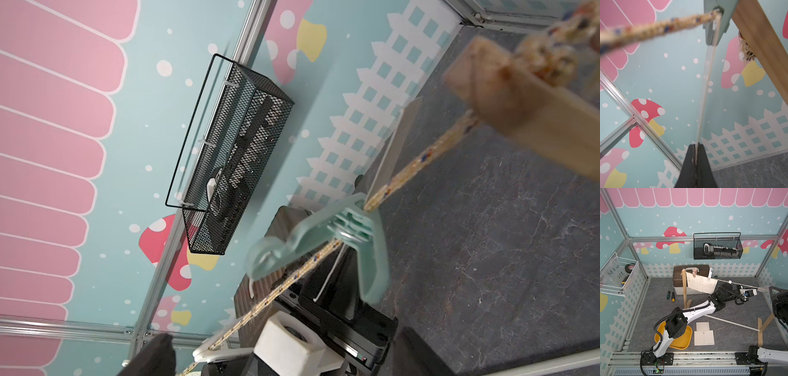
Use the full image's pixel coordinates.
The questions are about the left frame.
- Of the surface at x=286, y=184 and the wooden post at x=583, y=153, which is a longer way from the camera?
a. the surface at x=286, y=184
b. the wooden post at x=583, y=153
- a
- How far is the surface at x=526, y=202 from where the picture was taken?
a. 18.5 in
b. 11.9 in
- a
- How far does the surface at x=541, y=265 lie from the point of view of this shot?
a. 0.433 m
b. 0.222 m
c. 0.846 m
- a
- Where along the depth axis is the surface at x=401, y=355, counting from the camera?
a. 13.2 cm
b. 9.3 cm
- b
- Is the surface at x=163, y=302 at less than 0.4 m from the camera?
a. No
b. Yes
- a
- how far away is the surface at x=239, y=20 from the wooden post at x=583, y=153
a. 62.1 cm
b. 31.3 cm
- a
